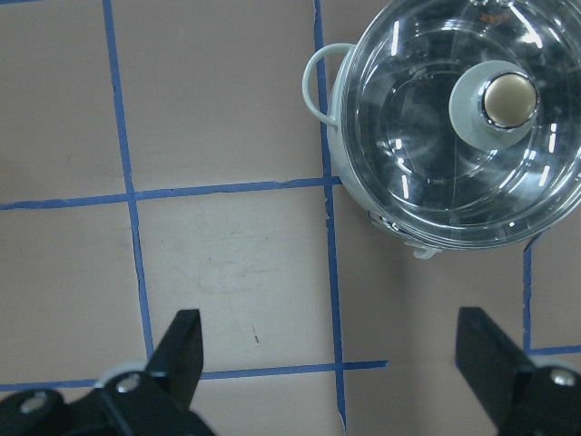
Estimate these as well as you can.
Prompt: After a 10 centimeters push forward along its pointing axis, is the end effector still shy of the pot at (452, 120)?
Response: yes

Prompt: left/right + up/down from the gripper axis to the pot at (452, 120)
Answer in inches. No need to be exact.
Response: 4 inches to the right, 3 inches up

